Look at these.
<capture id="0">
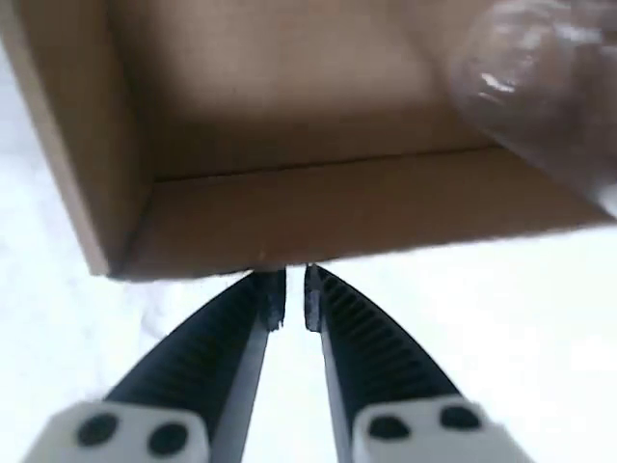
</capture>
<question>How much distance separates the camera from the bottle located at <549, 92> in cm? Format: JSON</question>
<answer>{"result_cm": 14.1}</answer>
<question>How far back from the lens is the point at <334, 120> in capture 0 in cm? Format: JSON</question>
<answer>{"result_cm": 13.9}</answer>
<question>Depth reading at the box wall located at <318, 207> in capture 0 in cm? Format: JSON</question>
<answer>{"result_cm": 12.8}</answer>
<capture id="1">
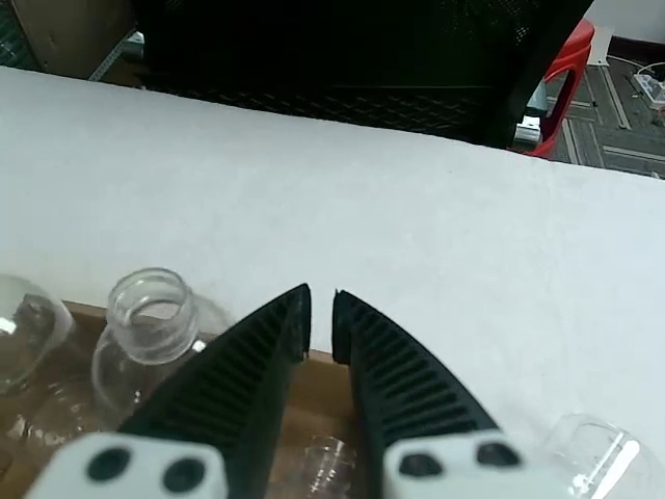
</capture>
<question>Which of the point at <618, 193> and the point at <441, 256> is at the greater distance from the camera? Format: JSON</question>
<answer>{"result": "point at <618, 193>"}</answer>
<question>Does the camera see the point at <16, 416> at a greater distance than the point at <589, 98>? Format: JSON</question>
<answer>{"result": false}</answer>
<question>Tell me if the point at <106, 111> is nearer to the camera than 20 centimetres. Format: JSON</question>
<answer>{"result": false}</answer>
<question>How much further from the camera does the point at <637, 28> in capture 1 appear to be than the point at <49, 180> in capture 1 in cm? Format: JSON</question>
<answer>{"result_cm": 147.9}</answer>
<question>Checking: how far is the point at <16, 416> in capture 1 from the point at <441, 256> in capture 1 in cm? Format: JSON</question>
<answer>{"result_cm": 22.4}</answer>
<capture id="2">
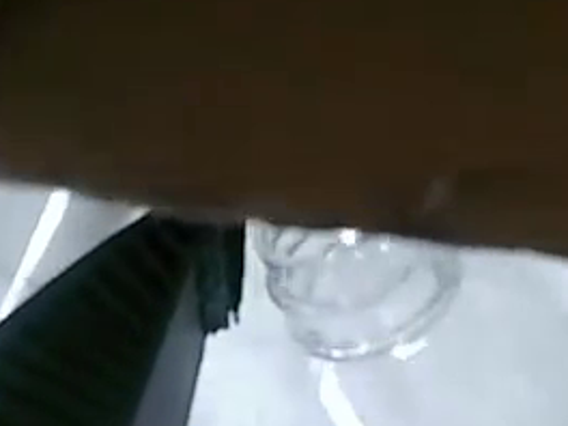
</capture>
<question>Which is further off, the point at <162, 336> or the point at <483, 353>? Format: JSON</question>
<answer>{"result": "point at <483, 353>"}</answer>
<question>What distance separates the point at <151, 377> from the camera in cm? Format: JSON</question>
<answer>{"result_cm": 10.2}</answer>
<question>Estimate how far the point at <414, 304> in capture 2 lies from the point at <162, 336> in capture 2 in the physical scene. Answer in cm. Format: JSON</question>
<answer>{"result_cm": 4.7}</answer>
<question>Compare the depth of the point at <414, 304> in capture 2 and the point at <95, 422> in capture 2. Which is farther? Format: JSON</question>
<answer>{"result": "point at <414, 304> in capture 2"}</answer>
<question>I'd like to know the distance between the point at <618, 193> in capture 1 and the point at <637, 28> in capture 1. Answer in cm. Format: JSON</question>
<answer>{"result_cm": 187.9}</answer>
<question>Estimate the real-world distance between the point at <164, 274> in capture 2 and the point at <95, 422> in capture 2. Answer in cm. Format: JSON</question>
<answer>{"result_cm": 2.3}</answer>
